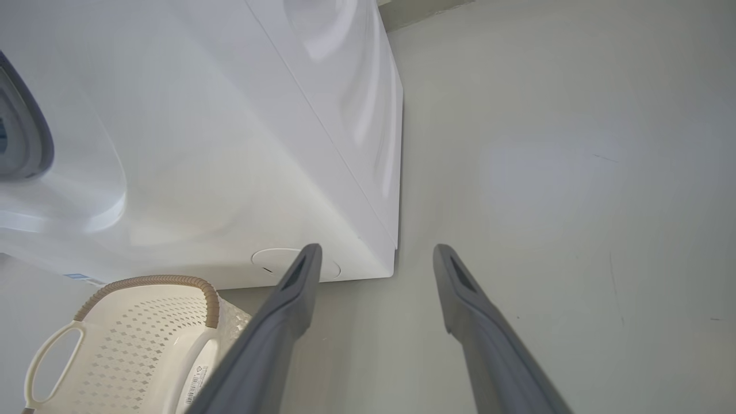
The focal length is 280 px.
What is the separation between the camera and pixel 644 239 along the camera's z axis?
0.290 meters

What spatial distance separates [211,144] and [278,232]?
0.115 m

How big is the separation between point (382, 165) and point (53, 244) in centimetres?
44.3

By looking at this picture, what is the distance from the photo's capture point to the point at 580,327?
27.2 centimetres

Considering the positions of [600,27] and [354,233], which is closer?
[354,233]

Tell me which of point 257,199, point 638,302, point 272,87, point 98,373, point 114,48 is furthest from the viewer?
point 98,373

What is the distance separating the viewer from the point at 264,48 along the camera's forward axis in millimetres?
171

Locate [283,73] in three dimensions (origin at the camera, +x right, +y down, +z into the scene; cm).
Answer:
(-5.7, -8.8, 18.7)

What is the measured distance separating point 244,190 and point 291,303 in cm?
16.9

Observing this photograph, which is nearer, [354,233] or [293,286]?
[293,286]

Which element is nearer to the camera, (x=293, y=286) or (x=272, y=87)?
(x=293, y=286)

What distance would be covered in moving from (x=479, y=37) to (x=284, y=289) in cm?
71.2

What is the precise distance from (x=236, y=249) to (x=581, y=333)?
0.367 meters

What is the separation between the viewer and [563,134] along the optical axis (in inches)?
15.61

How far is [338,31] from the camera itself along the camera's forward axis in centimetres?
28.4

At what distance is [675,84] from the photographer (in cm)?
37.1

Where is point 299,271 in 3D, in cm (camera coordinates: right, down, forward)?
(-2.2, 2.1, 8.8)

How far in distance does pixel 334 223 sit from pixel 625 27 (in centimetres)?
60.9

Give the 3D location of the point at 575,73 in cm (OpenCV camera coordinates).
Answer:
(33.6, -21.4, 44.8)

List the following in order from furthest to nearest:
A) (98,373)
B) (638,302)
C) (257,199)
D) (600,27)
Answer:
(600,27) > (98,373) > (638,302) > (257,199)

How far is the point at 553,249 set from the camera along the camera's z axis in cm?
32.0

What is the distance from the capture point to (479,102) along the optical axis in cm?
49.8

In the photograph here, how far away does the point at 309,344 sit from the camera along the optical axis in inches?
14.63
